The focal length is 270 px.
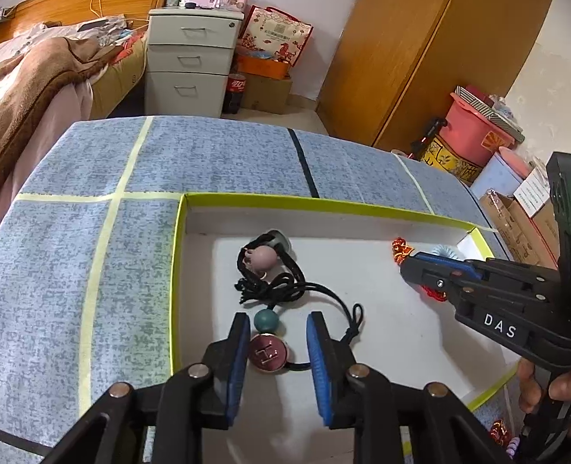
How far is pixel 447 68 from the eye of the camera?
73.7 cm

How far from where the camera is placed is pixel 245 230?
0.557ft

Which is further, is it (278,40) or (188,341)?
(278,40)

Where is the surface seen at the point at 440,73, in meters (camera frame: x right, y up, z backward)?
(0.598, 0.622, -0.761)

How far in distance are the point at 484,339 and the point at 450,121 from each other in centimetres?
101.2

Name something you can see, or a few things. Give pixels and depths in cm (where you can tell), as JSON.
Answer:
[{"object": "pink bead", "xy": [266, 257], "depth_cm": 14.7}, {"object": "round maroon charm", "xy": [268, 354], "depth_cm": 11.8}, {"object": "small red trinket", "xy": [499, 430]}, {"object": "grey nightstand", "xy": [190, 63], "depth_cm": 93.7}, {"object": "teal bead", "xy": [267, 321], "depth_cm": 12.8}]

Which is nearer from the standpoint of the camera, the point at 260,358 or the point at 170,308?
the point at 170,308

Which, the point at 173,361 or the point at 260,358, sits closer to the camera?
the point at 173,361

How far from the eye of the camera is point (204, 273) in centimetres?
14.5

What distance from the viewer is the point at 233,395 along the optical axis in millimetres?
69

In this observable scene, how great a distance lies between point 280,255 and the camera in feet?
0.52

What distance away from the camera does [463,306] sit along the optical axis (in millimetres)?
118

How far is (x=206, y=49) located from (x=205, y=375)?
3.975 feet

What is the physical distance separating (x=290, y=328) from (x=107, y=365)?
100 mm

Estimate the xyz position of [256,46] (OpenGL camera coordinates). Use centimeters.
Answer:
(-14.3, 100.7, -117.1)

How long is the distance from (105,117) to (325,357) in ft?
3.13

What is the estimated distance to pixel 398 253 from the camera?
0.650 ft

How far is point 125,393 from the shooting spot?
5.8 cm
